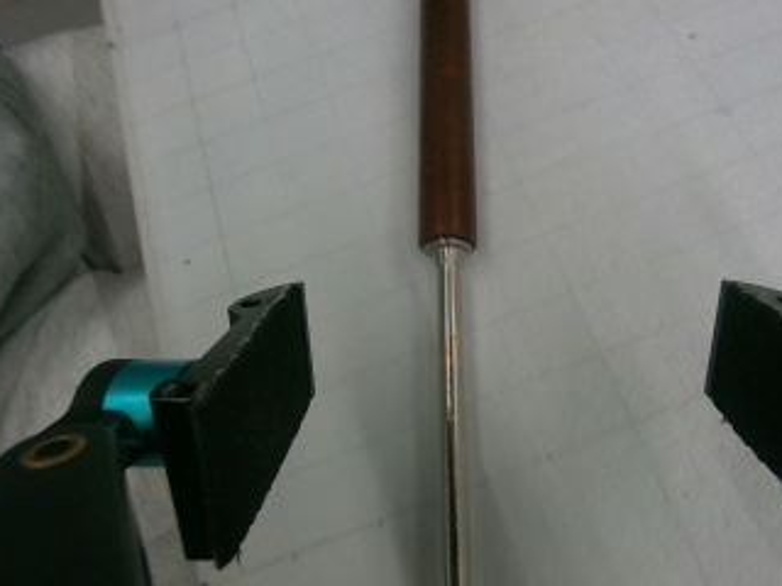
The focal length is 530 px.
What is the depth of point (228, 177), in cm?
18.1
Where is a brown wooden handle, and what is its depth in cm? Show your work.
Position in the image: (445, 164)
Edges: (421, 124), (472, 124)
Span in the image = 472 − 421 = 51 px
Actual span ≈ 1.6 cm
Depth = focal length × actual span ÷ span in the image = 530 × 1.6 ÷ 51 = 16.6 cm
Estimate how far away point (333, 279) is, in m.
0.164
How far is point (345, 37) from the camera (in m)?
0.196
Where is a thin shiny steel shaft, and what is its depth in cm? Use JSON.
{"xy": [448, 250], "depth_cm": 15.4}
